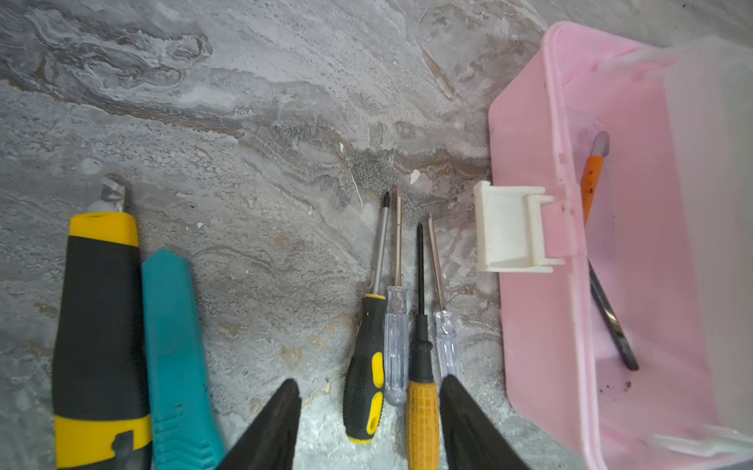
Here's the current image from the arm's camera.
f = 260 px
Which side of the fingers is the black-and-yellow knife at pixel column 100, row 392 on, and how far over?
a. left: 14.1 centimeters
b. right: 14.1 centimeters
Answer: a
find the forward offset of the black-and-yellow knife at pixel column 100, row 392 from the fingertips along the approach axis
a. 1.5 centimeters
b. 3.1 centimeters
c. 0.7 centimeters
d. 0.3 centimeters
Answer: b
